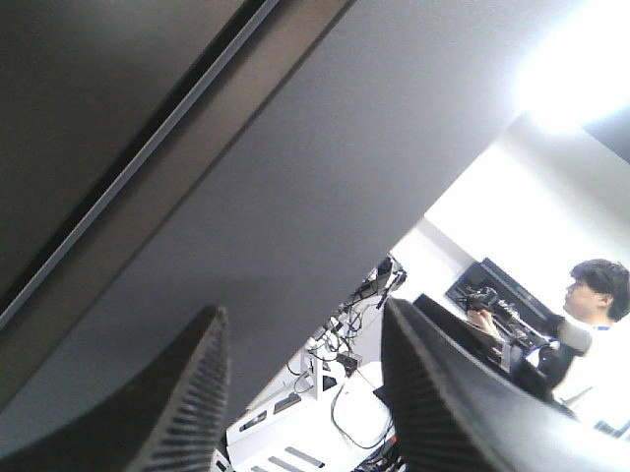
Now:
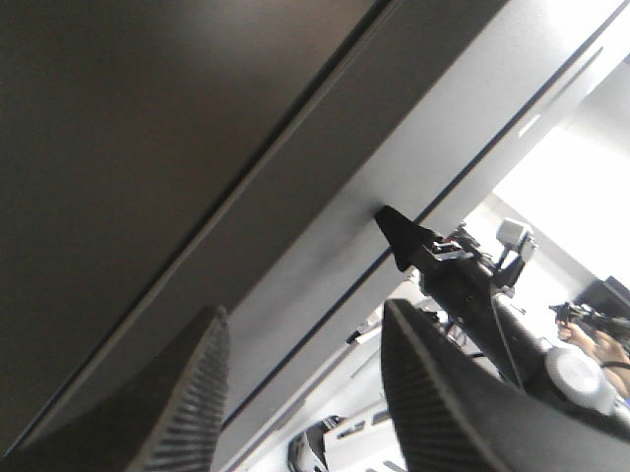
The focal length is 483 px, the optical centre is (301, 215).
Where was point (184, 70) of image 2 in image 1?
[18, 49]
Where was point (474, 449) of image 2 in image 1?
on the gripper
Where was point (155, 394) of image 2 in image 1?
on the gripper
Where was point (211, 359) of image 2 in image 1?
on the gripper
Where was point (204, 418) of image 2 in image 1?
on the gripper
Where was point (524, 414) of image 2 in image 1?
on the gripper
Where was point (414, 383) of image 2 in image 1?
on the gripper
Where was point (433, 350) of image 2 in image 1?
on the gripper
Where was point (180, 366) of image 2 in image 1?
on the gripper
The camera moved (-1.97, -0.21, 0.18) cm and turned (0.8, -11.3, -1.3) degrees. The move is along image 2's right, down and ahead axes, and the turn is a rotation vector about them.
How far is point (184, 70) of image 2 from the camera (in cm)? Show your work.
Match in image 1: (18, 49)
Lens distortion: small
Without the rotation = (18, 49) rotated by (-0.8, 11.3, 1.3) degrees = (138, 66)
Parallax in x = 138 − 184 = -46 px
Pixels from centre = 138 − 301 = -163 px
Depth = (focal length × move right − pixels from centre × move ahead) ÷ parallax = (483 × (-1.97) − (-163) × 0.18) ÷ (-46) = (-951.51 − (-29.34)) ÷ (-46) = -922.17 ÷ (-46) = 20.0 cm
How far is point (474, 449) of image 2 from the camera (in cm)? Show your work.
Match in image 1: it moves with the camera, so can't triangulate
Depth by eye ≈ 6.5 cm
